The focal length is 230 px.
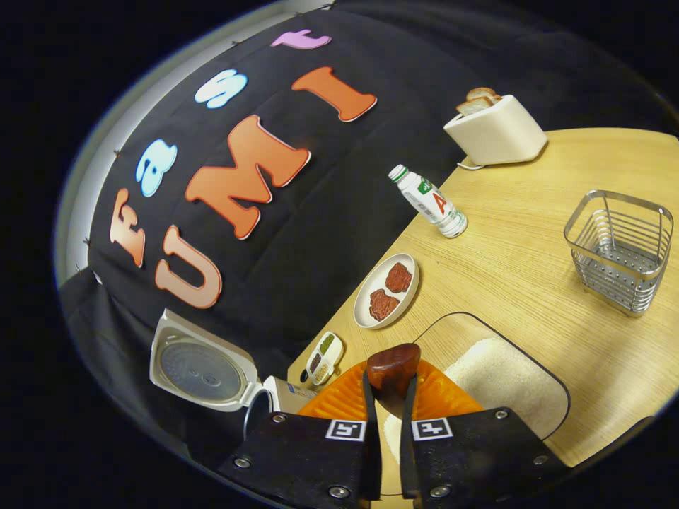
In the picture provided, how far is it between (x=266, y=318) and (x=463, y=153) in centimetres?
101.4

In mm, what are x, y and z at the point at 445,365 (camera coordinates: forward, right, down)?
(252, 138, 175)

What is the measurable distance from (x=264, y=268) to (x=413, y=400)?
0.735m

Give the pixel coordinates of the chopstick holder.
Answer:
(619, 249)

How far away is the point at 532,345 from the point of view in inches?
6.27

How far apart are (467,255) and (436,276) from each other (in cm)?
7.5

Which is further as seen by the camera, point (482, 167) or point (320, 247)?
point (320, 247)

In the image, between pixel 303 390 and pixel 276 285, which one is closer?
pixel 303 390

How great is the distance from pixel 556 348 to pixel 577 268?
0.325 ft

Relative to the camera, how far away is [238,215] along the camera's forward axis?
680 millimetres

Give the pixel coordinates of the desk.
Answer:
[569, 162]

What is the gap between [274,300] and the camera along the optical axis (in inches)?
31.29

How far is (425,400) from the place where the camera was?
7.6 centimetres

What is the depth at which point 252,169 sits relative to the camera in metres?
0.635

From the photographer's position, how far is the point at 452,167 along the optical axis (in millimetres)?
663

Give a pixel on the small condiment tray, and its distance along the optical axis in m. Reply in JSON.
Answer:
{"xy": [323, 356], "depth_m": 0.567}

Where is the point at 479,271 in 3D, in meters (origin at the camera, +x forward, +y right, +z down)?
(0.308, 0.218, 0.031)

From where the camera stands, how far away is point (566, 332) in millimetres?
129

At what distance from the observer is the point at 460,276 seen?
341 mm

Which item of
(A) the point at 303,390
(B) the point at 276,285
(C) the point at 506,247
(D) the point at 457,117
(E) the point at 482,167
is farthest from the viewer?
(B) the point at 276,285

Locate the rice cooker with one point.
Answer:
[204, 371]

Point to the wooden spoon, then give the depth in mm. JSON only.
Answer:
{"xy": [392, 369], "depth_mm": 96}
